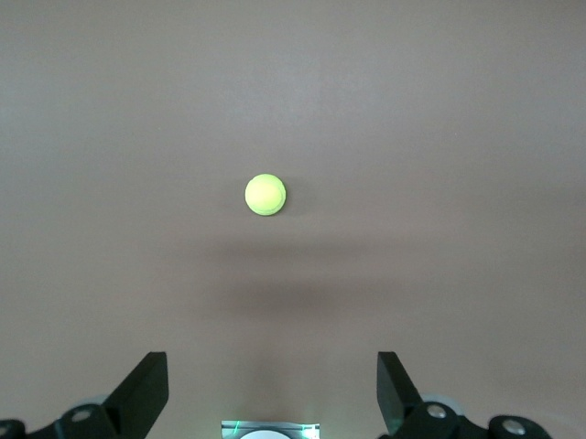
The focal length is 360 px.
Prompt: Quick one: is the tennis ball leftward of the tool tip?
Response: Yep

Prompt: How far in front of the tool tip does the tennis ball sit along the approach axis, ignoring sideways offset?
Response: Looks like 39.9 centimetres.

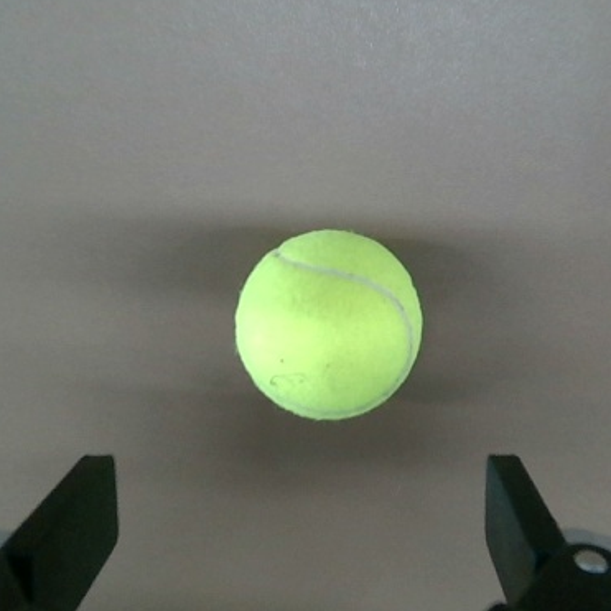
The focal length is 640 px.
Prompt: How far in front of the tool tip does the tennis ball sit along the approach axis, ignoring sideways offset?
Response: Looks like 4.6 centimetres.

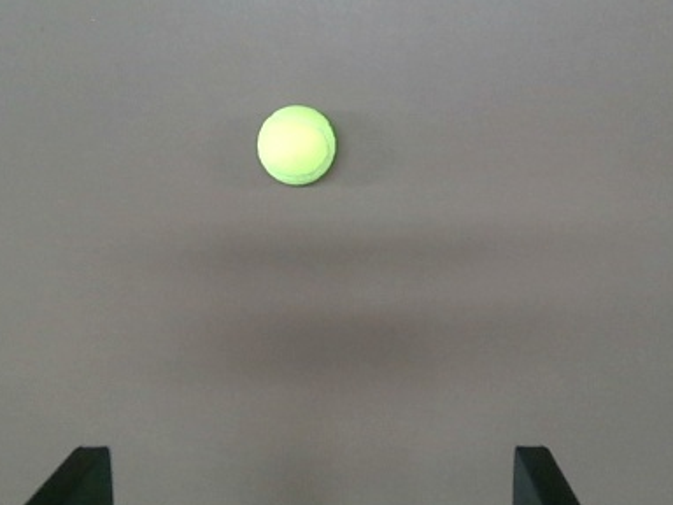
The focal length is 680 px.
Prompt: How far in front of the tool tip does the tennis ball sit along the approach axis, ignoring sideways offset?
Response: Looks like 39.8 centimetres.

